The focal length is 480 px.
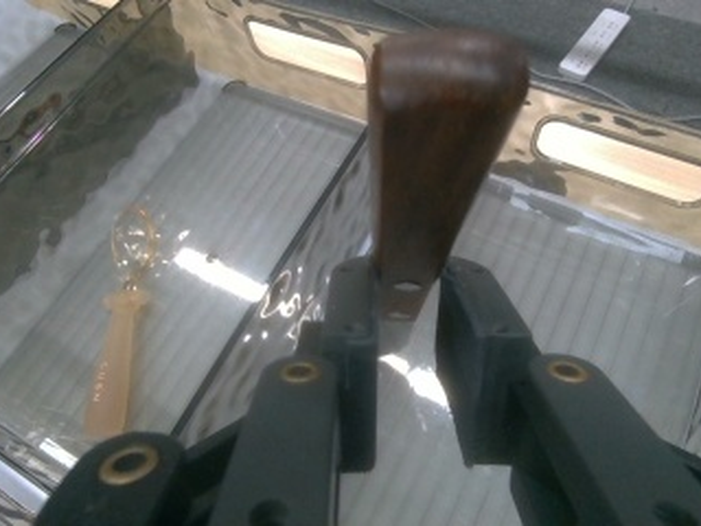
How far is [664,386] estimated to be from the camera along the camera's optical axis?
224mm

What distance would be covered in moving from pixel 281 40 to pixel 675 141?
0.719 feet

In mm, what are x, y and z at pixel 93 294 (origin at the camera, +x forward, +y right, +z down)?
(282, -150, 19)

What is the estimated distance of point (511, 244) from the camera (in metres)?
0.266

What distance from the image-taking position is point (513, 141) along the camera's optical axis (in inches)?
10.03

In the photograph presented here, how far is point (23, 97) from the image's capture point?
0.831 feet

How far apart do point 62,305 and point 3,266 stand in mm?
42

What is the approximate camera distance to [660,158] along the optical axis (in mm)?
214

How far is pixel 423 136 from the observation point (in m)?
0.055

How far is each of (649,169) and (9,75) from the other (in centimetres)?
45.0

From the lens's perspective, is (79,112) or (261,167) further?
(261,167)

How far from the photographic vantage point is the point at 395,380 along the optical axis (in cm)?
23.9

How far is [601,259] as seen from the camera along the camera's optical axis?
0.255 metres

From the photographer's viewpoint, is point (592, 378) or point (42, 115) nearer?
point (592, 378)

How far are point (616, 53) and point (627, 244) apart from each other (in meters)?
1.194

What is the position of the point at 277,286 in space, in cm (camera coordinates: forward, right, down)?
(19.2, -2.9, 0.9)

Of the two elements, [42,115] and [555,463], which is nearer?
[555,463]

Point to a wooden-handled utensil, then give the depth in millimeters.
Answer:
(428, 165), 60 millimeters
